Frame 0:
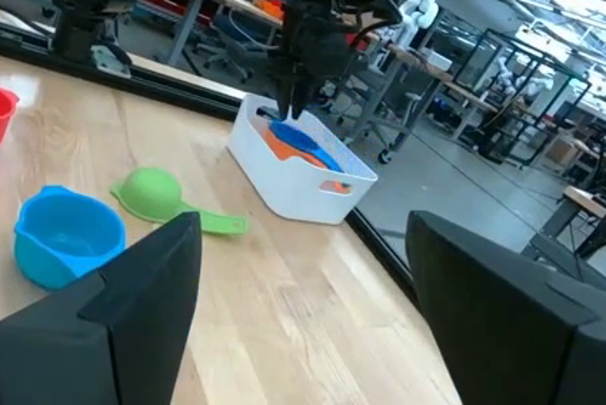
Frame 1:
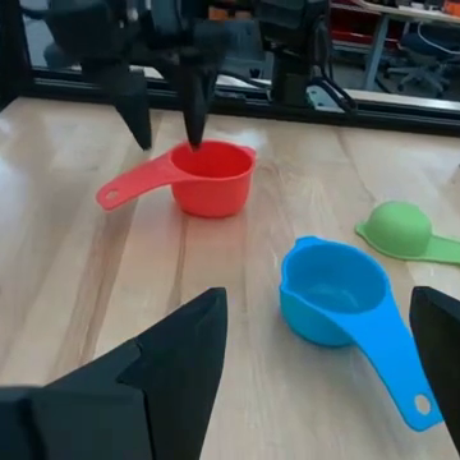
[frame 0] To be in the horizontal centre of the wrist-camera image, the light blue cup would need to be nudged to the right.
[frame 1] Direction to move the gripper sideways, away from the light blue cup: left.
